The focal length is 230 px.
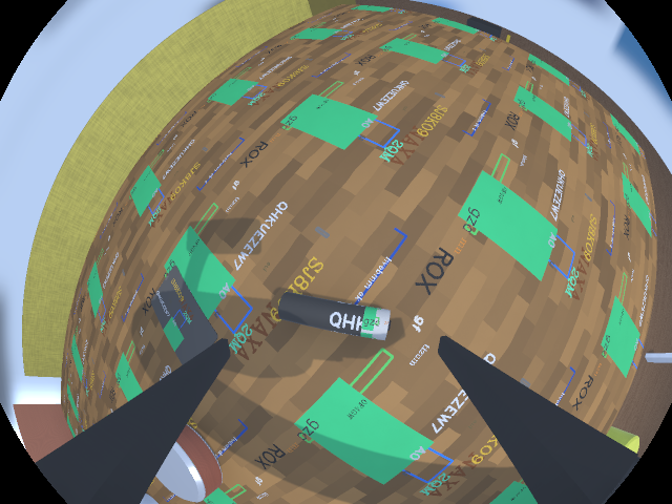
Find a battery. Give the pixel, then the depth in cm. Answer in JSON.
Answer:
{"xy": [335, 315], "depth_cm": 12.4}

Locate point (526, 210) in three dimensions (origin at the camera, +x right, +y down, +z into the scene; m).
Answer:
(0.148, -0.032, 0.133)

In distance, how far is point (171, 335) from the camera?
0.16 meters

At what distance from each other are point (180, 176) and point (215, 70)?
0.36m

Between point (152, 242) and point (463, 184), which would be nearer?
point (463, 184)

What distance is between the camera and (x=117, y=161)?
0.962 feet

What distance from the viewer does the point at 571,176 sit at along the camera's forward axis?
0.422 feet

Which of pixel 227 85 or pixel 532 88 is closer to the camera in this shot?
pixel 532 88

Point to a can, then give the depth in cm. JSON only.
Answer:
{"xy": [196, 460], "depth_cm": 10.2}

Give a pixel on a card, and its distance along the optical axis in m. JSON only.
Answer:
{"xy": [182, 317], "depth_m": 0.162}

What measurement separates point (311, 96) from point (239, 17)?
40.9 centimetres

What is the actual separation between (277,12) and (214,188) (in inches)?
21.57

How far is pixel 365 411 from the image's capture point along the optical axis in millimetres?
121

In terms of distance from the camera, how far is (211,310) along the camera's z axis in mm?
160

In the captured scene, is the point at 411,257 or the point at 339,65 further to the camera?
the point at 339,65

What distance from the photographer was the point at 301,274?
0.15m

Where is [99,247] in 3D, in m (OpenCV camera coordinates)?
(-0.389, -0.008, 0.231)

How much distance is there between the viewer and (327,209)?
16.3 centimetres

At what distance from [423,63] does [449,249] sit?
0.23 meters

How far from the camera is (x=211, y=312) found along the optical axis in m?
0.16
